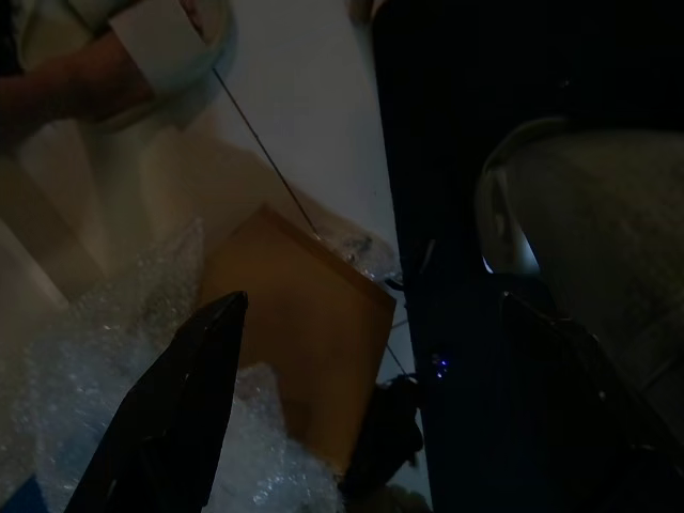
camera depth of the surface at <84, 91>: 21.3 inches
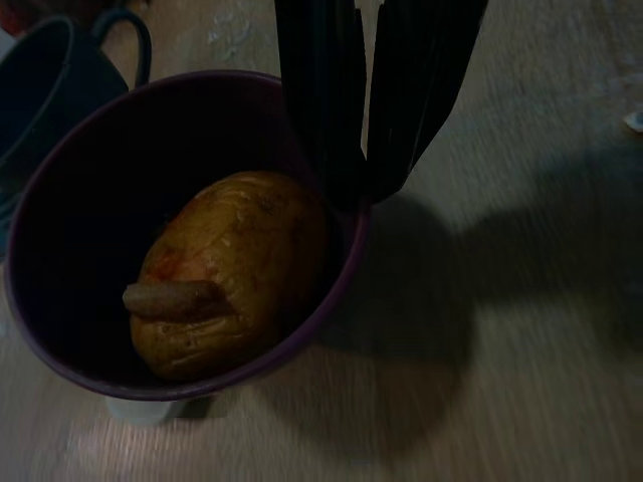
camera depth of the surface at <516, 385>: 4.3 inches
